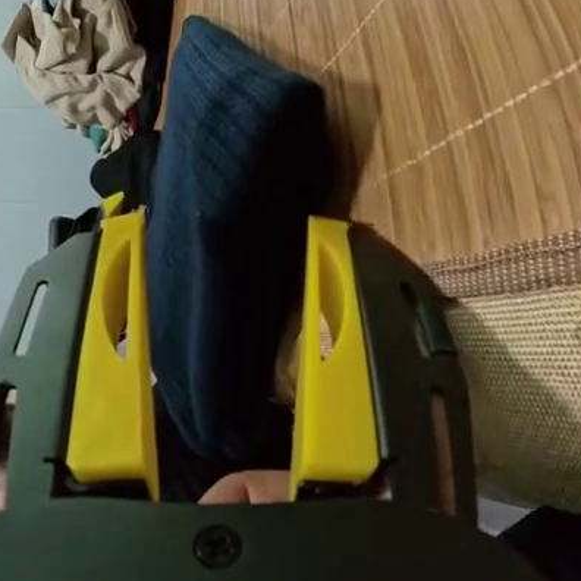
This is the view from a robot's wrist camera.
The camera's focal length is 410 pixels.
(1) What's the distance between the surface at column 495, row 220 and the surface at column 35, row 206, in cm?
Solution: 226.6 cm
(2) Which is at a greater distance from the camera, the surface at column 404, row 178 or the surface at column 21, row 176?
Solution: the surface at column 21, row 176
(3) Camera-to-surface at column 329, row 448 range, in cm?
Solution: 6.9 cm
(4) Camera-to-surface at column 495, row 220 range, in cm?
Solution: 11.5 cm
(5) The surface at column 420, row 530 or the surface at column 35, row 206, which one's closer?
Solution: the surface at column 420, row 530
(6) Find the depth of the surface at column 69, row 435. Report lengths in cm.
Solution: 6.3 cm
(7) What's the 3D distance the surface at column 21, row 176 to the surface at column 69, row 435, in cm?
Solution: 232.2 cm
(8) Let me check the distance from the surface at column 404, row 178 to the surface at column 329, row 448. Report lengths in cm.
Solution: 11.4 cm
